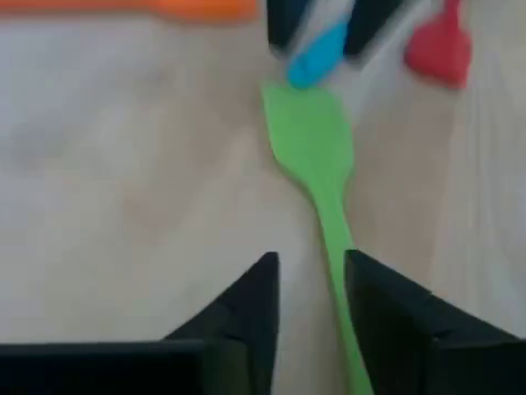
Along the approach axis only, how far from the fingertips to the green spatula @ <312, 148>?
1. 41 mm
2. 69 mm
2.
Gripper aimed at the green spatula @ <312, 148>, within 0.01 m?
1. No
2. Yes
1.
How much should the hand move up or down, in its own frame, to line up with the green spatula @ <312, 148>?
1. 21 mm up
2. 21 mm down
1.
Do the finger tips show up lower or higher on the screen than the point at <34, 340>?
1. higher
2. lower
1.
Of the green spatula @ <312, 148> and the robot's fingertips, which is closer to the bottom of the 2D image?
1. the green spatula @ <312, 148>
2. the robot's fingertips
2.
